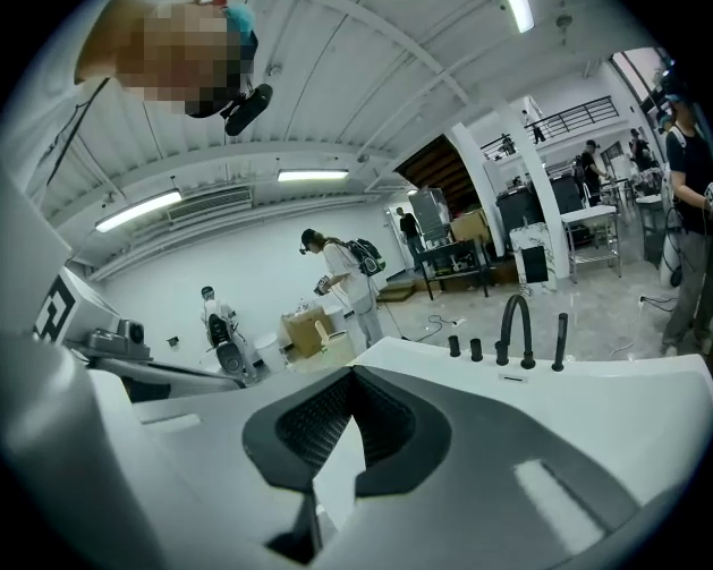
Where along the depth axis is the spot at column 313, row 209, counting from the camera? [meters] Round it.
3.55 meters

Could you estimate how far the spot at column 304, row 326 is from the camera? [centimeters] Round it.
257 centimeters

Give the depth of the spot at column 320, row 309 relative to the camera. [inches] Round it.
107 inches

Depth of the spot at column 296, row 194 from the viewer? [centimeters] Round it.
330 centimeters

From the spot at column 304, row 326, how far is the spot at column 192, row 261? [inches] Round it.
94 inches

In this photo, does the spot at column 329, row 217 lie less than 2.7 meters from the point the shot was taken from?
no

